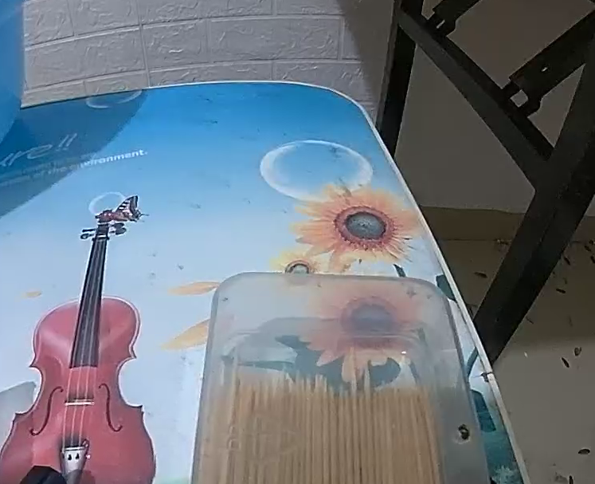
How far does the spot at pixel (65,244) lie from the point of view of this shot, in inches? 6.9 in
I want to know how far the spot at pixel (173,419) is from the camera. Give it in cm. 12.3 cm
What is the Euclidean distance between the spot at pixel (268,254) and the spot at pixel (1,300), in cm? 9.9 cm
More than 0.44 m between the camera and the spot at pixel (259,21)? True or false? true
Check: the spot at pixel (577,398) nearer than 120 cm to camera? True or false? true
